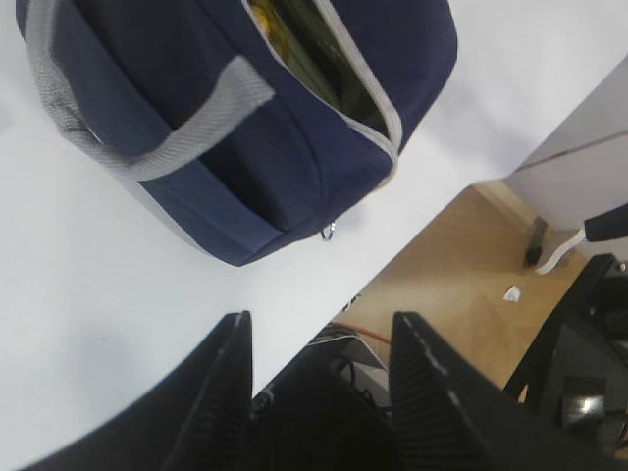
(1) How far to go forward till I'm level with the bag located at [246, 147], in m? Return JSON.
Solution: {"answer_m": 0.147}
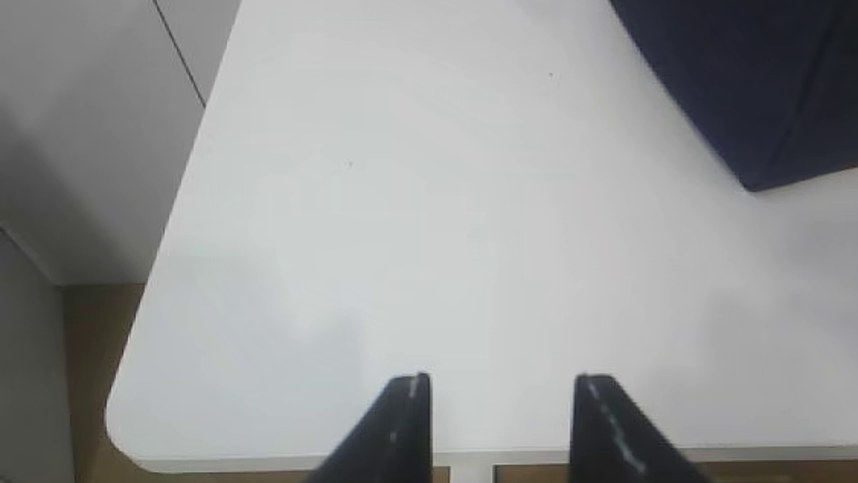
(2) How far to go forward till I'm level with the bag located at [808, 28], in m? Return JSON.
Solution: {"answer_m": 0.249}
